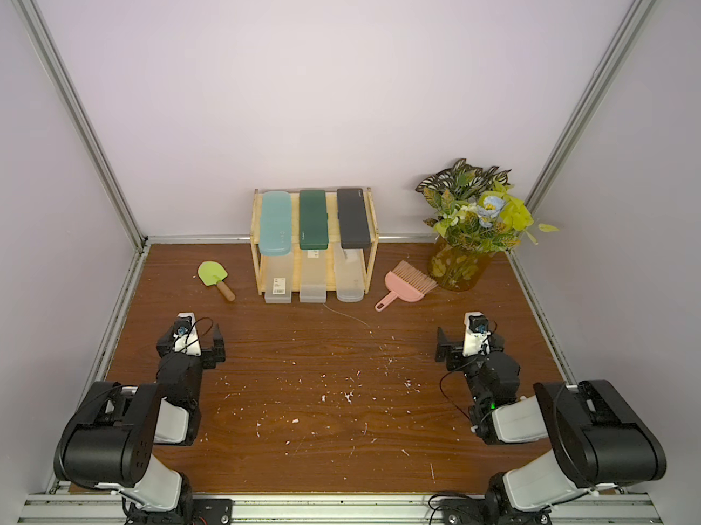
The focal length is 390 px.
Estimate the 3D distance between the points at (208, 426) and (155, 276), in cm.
49.6
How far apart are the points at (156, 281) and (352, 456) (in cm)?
71.8
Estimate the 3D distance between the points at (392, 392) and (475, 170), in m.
0.61
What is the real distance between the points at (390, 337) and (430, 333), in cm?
10.4
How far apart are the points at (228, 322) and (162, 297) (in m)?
0.22
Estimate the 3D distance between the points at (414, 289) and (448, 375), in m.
0.32
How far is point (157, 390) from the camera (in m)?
0.52
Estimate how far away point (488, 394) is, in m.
0.73
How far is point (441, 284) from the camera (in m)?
1.11
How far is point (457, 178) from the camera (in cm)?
102.3
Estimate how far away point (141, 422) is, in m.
0.48
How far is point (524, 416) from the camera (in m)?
0.61
